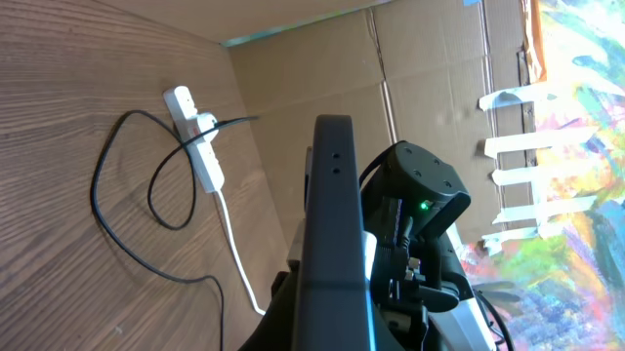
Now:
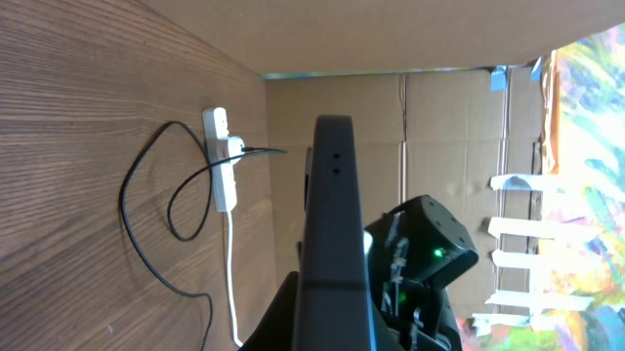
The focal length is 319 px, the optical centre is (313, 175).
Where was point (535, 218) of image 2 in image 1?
[530, 130]
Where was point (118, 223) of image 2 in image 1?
[97, 228]
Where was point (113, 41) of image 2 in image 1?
[30, 35]
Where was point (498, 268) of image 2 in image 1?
[500, 187]
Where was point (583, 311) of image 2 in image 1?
[588, 210]
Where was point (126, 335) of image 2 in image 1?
[138, 332]
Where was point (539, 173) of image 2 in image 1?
[527, 83]
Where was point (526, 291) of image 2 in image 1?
[531, 203]
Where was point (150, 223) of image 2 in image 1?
[134, 220]
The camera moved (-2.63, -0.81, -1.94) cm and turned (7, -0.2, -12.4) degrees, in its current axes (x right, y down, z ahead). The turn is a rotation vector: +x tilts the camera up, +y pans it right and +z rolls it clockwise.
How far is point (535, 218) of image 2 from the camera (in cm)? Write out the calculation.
In image 1: (530, 130)
Lens distortion: small
Without the rotation = (530, 130) rotated by (-7, 0.2, 12.4) degrees = (532, 217)
Disparity in x = 532 − 535 = -3 px, too small to triangulate
Depth by eye ≈ 98.7 cm
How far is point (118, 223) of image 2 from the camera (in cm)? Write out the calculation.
In image 1: (97, 228)
Lens distortion: small
Without the rotation = (97, 228) rotated by (-7, 0.2, 12.4) degrees = (84, 220)
Disparity in x = 84 − 118 = -34 px
Pixels from centre = 84 − 313 = -229 px
Depth = (focal length × move right − pixels from centre × move ahead) ÷ disparity = (319 × (-2.63) − (-229) × (-1.94)) ÷ (-34) = (-838.97 − 444.26) ÷ (-34) = -1283.23 ÷ (-34) = 37.7 cm
